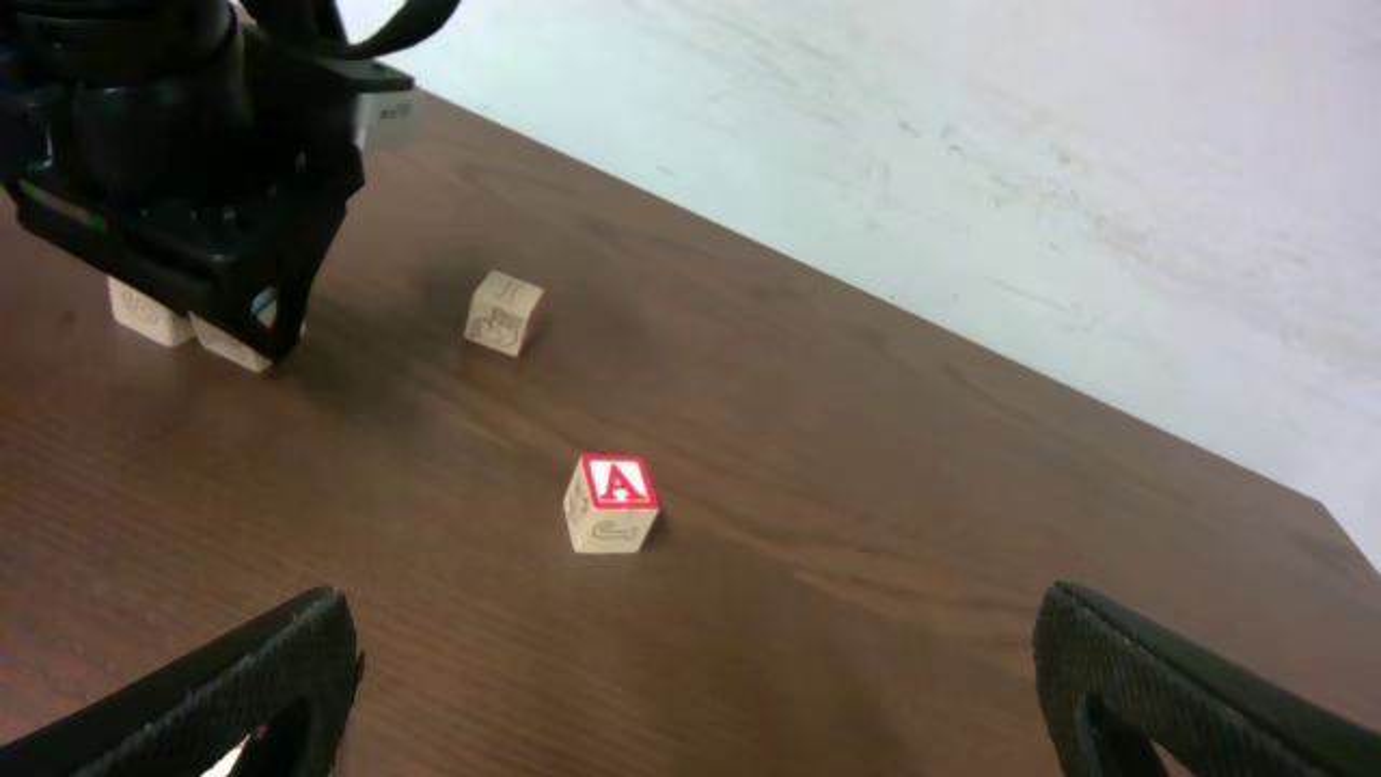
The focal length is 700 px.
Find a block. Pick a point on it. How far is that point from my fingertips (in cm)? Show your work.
Where the fingertips would meet: pixel (682, 642), depth ≈ 9.5 cm
Block: pixel (611, 493), depth ≈ 28.8 cm
Forward = object depth - fingertip depth = 28.8 - 9.5 = 19.3 cm
Right of the fingertips ≈ -2.9 cm
Down from the fingertips ≈ 0.9 cm
Total distance = sqrt(forward^2 + right^2 + down^2) = sqrt(19.3^2 + (-2.9)^2 + 0.9^2) = 19.5 cm
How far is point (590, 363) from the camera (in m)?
0.397
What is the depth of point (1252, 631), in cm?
43.2
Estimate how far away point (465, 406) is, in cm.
33.7
